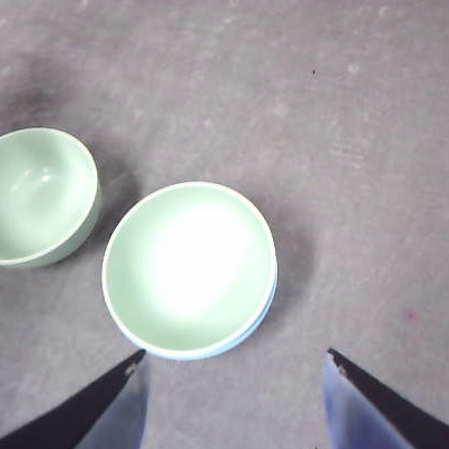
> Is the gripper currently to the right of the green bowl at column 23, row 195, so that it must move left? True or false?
true
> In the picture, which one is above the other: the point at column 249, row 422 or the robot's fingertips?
the robot's fingertips
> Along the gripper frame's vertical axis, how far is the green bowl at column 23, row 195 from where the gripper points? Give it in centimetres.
down 4.1 cm
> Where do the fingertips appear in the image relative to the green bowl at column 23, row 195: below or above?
below
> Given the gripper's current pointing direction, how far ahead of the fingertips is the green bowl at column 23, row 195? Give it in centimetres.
36.6 cm
